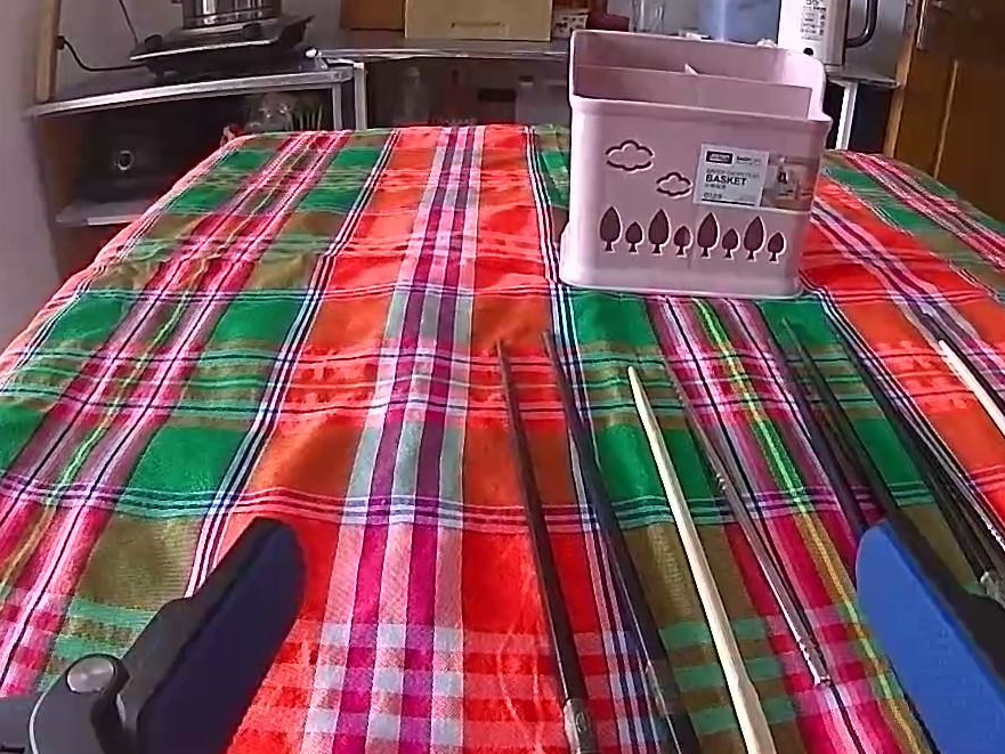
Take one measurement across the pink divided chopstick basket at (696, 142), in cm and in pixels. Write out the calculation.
Physical size ≈ 13.8 cm
Opposite edges: (572, 159), (816, 174)
Size in pixels = √((816 - 572)² + (174 - 159)²) = 244 px
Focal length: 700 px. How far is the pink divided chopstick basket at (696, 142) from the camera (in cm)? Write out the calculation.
Distance from the camera = focal length × physical size / size in pixels = 700 × 13.8 / 244 = 39.6 cm
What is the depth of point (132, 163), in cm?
129.2
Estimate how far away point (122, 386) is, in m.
0.28
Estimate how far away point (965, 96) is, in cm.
141.9
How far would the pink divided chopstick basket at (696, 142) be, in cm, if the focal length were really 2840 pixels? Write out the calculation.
Distance from the camera = focal length × physical size / size in pixels = 2840 × 13.8 / 244 = 160.6 cm
